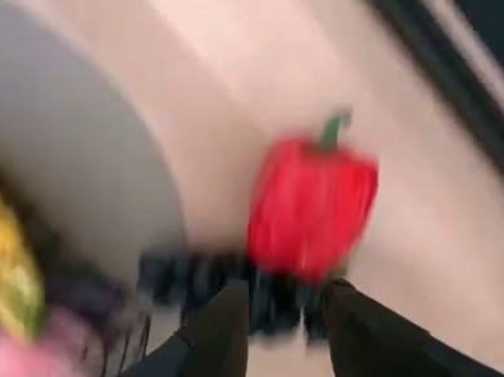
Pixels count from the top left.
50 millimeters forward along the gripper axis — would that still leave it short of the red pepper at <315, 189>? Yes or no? Yes
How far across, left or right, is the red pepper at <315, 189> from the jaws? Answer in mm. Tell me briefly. Approximately 26 millimeters to the right.
